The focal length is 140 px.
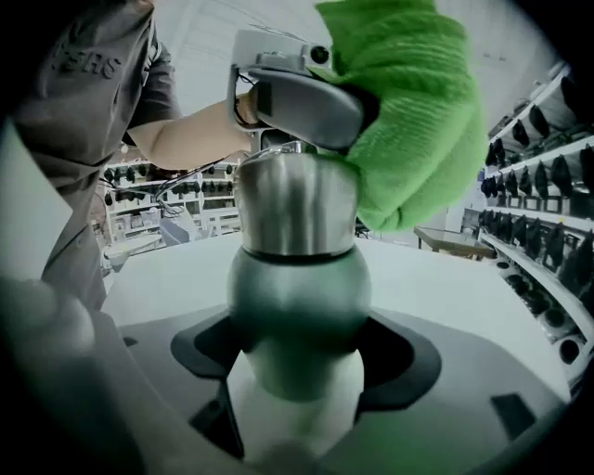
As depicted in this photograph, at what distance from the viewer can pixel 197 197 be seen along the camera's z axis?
2.634 meters

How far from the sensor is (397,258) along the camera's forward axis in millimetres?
288

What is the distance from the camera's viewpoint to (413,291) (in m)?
0.173

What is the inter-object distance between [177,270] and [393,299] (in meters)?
0.378

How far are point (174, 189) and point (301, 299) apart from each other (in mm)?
3568

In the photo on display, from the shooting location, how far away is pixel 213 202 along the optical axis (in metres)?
2.973

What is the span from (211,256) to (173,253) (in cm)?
12.7

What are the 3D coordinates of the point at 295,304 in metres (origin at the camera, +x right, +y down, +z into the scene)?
(-0.003, 0.034, 0.067)

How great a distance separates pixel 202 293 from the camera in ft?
0.570

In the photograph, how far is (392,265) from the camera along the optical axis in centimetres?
25.6

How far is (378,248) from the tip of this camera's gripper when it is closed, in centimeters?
32.6

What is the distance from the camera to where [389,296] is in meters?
0.172

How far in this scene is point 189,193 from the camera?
2.510 meters

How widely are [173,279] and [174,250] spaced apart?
0.180 m

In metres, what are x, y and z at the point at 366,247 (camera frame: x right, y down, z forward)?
(0.176, 0.026, 0.358)

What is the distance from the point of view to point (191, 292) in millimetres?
171

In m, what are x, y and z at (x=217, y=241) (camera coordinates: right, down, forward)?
(-0.260, 0.013, 0.402)

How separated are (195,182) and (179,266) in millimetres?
3363

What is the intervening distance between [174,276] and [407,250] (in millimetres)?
540
